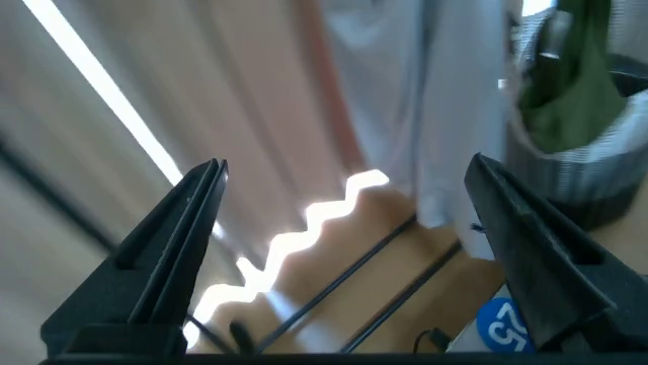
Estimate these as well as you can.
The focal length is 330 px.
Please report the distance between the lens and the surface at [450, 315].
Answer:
About 79.6cm from the camera.
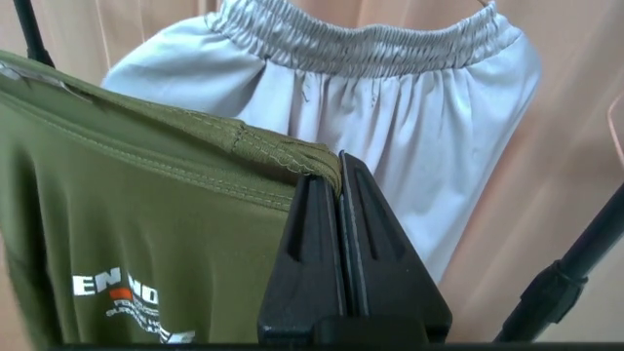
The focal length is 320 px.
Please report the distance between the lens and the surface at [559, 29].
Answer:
About 42.8cm from the camera.
